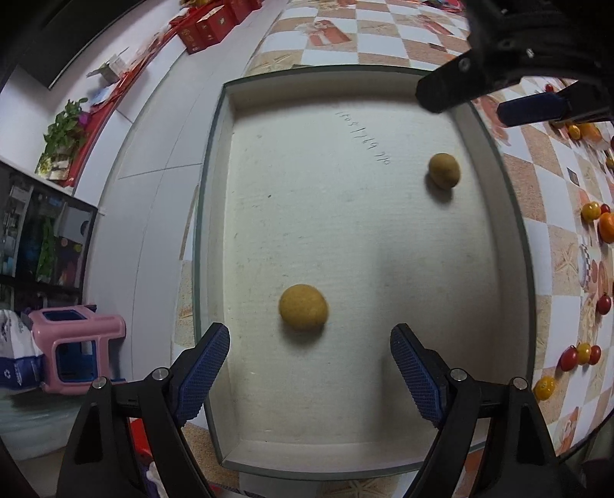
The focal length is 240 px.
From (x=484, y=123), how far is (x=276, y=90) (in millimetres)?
177

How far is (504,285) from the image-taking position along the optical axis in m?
0.129

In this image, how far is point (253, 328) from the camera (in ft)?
0.485

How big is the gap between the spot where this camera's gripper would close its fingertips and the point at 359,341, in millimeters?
35

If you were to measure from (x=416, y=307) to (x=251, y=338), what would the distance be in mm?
109

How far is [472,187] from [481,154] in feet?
0.101

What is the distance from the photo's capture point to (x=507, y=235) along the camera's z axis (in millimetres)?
124

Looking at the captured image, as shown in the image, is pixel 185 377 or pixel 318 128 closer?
pixel 185 377

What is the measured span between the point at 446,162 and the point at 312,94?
13.0 cm

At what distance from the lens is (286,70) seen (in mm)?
149

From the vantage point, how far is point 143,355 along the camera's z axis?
30.11 inches

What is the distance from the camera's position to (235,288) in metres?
0.154

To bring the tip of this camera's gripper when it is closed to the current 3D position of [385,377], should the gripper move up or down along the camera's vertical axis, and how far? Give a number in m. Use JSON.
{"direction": "down", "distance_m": 0.040}

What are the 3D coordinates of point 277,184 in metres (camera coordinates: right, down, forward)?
(-0.023, -0.055, 0.163)

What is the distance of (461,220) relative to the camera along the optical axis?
144 millimetres

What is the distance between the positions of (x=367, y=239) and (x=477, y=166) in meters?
0.121

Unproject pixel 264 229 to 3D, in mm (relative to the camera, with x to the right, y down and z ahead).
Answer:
(-30, -22, 158)

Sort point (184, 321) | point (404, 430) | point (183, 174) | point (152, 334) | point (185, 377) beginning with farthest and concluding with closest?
point (183, 174) → point (152, 334) → point (184, 321) → point (404, 430) → point (185, 377)

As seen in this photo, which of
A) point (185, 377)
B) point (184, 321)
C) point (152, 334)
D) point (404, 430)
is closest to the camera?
point (185, 377)

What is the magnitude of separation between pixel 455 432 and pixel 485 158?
0.185 m

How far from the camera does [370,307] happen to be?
0.463 ft

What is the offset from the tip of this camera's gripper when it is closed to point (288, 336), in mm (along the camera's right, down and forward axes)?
(-13, 13, 14)

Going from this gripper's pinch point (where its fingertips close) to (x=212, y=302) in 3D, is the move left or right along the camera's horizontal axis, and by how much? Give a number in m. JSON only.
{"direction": "left", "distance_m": 0.061}

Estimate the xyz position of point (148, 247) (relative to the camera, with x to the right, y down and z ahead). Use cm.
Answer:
(-68.2, -5.9, 83.9)

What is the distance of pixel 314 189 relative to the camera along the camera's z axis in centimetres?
15.9

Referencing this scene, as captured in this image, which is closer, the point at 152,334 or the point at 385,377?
the point at 385,377

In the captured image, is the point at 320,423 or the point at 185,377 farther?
the point at 320,423
